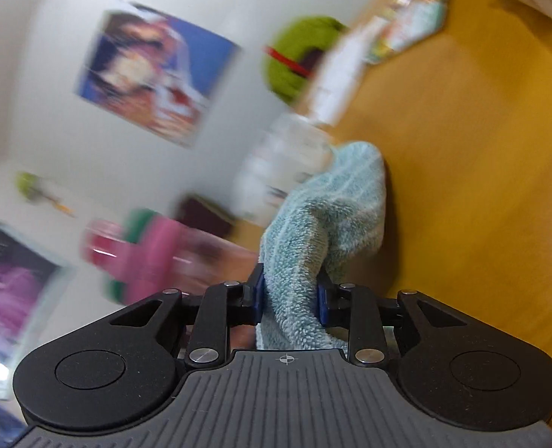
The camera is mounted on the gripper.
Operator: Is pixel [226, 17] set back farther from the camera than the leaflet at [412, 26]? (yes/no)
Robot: yes
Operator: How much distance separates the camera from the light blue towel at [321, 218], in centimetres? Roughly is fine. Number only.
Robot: 14
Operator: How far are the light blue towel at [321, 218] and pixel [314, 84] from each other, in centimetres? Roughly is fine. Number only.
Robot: 59
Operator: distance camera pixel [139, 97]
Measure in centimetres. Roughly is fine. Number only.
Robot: 147
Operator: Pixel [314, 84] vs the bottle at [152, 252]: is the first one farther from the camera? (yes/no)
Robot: yes
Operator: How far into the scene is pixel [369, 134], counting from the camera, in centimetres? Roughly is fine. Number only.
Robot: 28
